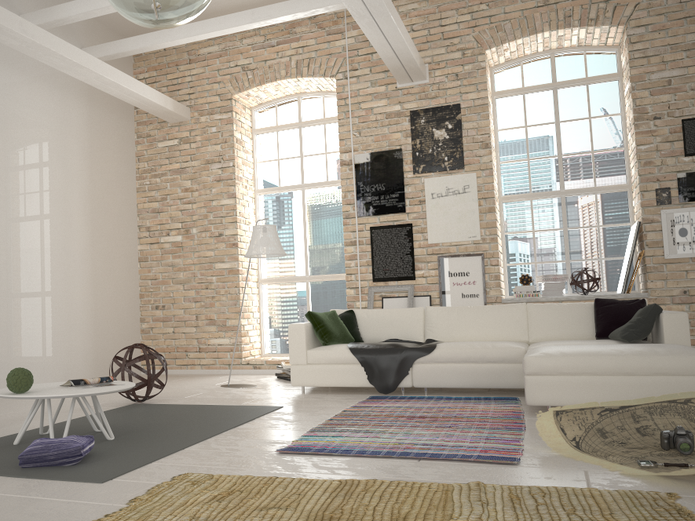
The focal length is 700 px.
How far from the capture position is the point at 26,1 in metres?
7.59

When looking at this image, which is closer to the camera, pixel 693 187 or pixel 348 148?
pixel 693 187

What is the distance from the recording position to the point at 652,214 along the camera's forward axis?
7.98m

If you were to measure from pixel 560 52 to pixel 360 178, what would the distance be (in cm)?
280

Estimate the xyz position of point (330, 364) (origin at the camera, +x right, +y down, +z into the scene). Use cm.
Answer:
(-17, 97, 662)

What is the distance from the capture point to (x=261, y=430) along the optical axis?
4653 millimetres

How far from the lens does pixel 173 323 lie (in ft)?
30.8

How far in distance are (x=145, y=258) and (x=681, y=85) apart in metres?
6.68

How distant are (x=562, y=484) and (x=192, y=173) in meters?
7.27

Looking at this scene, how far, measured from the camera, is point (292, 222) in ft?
32.0

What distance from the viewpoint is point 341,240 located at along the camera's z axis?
955cm

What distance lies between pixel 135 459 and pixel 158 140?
6.71 m

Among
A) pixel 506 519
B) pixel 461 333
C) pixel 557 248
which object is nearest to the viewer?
pixel 506 519

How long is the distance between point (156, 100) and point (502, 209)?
4.51 m

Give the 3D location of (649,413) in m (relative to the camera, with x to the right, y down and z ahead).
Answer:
(1.65, 0.85, 4.23)

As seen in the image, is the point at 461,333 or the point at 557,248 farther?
the point at 557,248

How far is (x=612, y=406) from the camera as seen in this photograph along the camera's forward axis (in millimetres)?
4159

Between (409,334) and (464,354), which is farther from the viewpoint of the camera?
(409,334)

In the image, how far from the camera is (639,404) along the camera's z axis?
13.8ft

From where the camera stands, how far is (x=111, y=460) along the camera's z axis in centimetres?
366

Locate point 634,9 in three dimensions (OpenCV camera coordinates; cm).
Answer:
(303, -269, 813)

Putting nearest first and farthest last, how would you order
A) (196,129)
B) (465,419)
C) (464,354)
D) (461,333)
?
(465,419), (464,354), (461,333), (196,129)

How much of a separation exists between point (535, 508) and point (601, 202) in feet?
21.6
